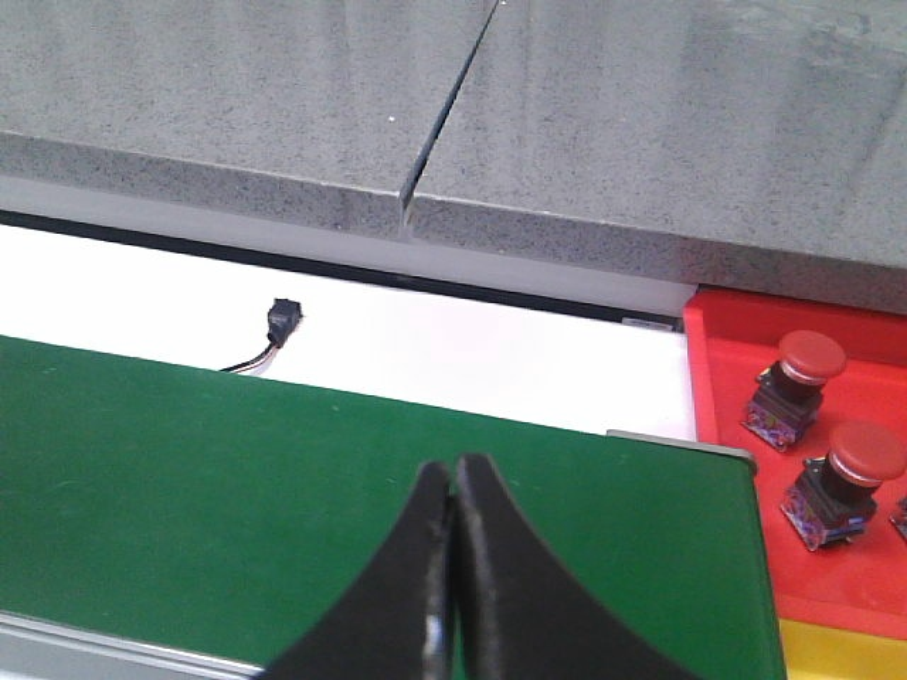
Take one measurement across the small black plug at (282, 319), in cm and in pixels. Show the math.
Real size ≈ 3.5 cm
Edge pixels: (271, 340), (293, 300)
Apparent size = sqrt((293 - 271)^2 + (340 - 300)^2) = 46 px
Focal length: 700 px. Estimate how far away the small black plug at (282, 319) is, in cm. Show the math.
Distance from the camera = focal length * real size / apparent size = 700 * 3.5 / 46 = 53.3 cm
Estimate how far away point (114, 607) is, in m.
0.293
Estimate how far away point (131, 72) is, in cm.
60.5
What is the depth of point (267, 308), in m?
0.537
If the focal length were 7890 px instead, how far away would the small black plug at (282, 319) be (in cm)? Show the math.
Distance from the camera = focal length * real size / apparent size = 7890 * 3.5 / 46 = 600.3 cm
